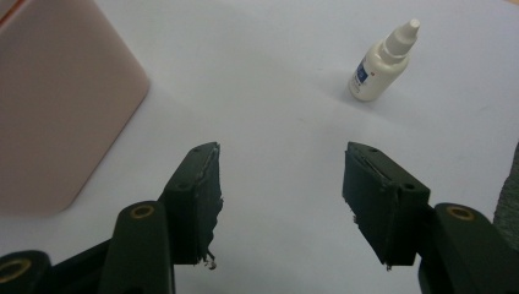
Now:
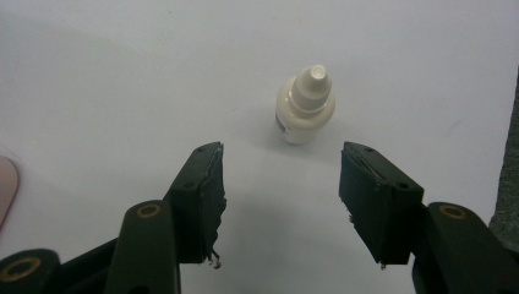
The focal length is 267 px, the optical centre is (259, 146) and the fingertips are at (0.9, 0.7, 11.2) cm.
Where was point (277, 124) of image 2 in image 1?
[356, 78]
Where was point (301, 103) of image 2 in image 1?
[393, 48]
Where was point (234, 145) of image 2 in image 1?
[313, 96]
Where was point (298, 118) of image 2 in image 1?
[384, 64]
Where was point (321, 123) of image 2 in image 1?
[398, 71]
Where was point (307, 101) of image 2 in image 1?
[399, 46]
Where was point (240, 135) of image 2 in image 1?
[321, 89]
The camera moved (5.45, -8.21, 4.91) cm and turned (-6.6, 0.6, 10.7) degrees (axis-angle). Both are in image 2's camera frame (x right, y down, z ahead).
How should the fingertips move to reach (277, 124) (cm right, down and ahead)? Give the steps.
Same point in image 1: (356, 78)
Lens distortion: small
With the camera's turn undone = (356, 78) rotated by (6.6, -0.6, -10.7) degrees = (339, 27)
Shift in y = 27 - 124 = -97 px
Pixels from centre = 27 - 146 = -119 px
Depth = (focal length * move down - pixels from centre * move ahead) / shift = (267 * (-8.21) - (-119) * 4.91) / (-97) = (-2192.07 - (-584.29)) / (-97) = -1607.78 / (-97) = 16.6 cm
Right of the camera = (x - centre x) * depth / focal length = (277 - 259) * 16.6 / 267 = 1.1 cm
Down from the camera = (y - centre y) * depth / focal length = (124 - 146) * 16.6 / 267 = -1.4 cm
Offset = (right, down, depth) - fingertips = (1.1, -1.4, 16.6) - (0.9, 0.7, 11.2) = (0.2, -2.1, 5.4) cm
Between the fingers? no
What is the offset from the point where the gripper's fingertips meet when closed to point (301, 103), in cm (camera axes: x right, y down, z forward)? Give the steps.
Same point in image 1: (393, 48)
Lens distortion: small
With the camera's turn undone = (393, 48) rotated by (6.6, -0.6, -10.7) degrees = (373, -13)
Shift in y = -13 - 103 = -116 px
Pixels from centre = -13 - 146 = -159 px
Depth = (focal length * move down - pixels from centre * move ahead) / shift = (267 * (-8.21) - (-159) * 4.91) / (-116) = (-2192.07 - (-780.69)) / (-116) = -1411.38 / (-116) = 12.2 cm
Right of the camera = (x - centre x) * depth / focal length = (301 - 259) * 12.2 / 267 = 1.9 cm
Down from the camera = (y - centre y) * depth / focal length = (103 - 146) * 12.2 / 267 = -2.0 cm
Offset = (right, down, depth) - fingertips = (1.9, -2.0, 12.2) - (0.9, 0.7, 11.2) = (1.0, -2.7, 1.0) cm
Between the fingers? no
